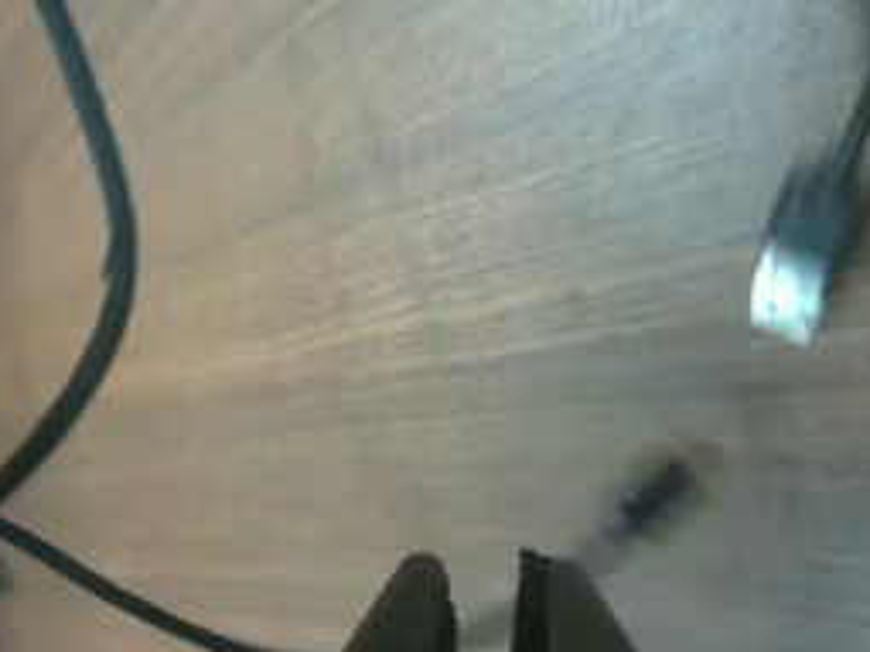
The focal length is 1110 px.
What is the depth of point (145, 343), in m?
0.462
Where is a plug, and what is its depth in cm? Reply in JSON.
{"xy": [813, 233], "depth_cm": 19.8}
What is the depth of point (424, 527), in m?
0.314
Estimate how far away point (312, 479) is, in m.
0.362
